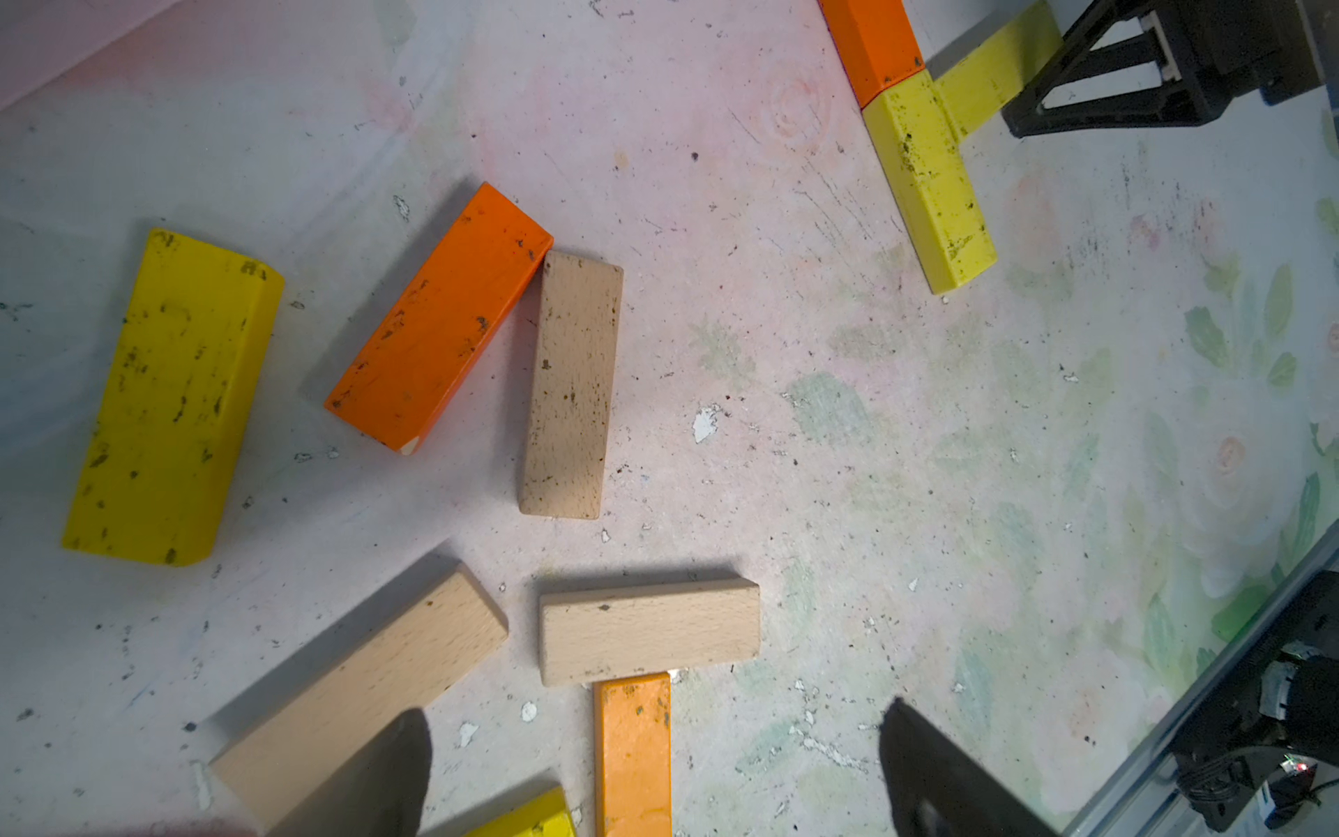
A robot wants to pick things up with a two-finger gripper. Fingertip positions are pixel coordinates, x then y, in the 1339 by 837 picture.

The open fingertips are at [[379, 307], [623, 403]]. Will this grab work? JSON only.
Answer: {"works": true}

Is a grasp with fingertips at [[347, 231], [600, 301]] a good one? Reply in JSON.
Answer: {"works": false, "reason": "finger_hits_object"}

